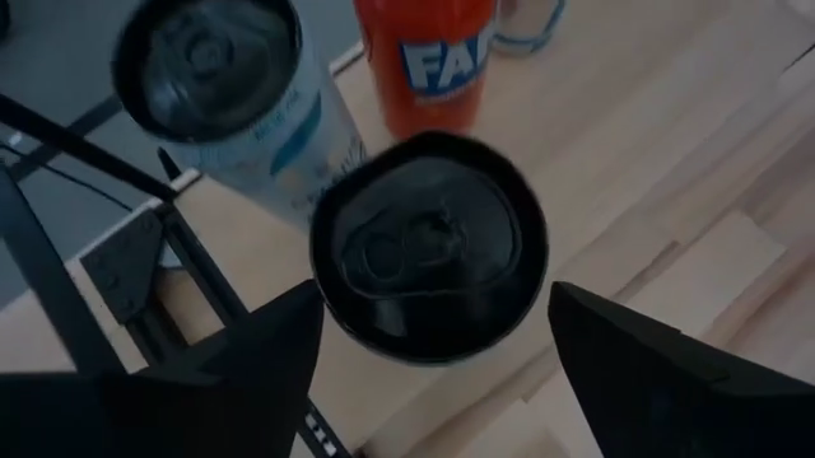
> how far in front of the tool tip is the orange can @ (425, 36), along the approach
9 cm
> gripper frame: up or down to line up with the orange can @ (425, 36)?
up
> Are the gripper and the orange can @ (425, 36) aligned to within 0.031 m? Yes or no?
no
